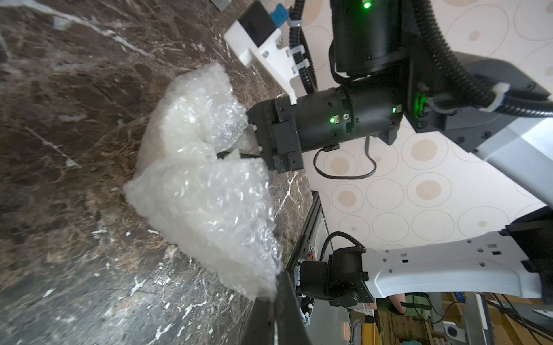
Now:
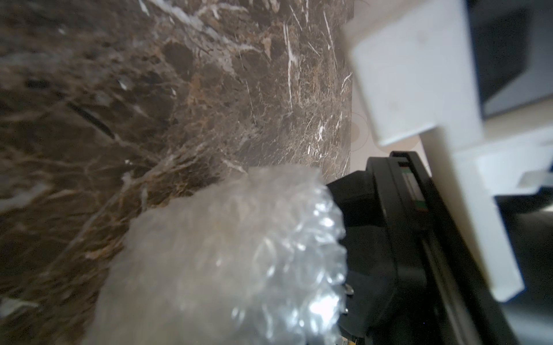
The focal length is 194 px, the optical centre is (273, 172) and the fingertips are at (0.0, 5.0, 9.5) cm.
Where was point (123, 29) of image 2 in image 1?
[115, 57]
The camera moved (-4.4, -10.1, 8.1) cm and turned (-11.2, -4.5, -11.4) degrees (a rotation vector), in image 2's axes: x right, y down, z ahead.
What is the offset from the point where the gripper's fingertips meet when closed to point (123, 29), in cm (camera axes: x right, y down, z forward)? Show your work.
Match in image 1: (115, 57)
Lens distortion: small, but non-square pixels can throw off triangulation
Depth by eye ≈ 7.8 cm
Right of the camera ≈ -6.1 cm
Down from the camera ≈ -5.4 cm
From the fingertips = (right, down, depth) − fingertips = (-6.1, -5.4, 7.8) − (0.0, 5.0, 9.5) = (-6.1, -10.4, -1.7) cm
Between the fingers? no
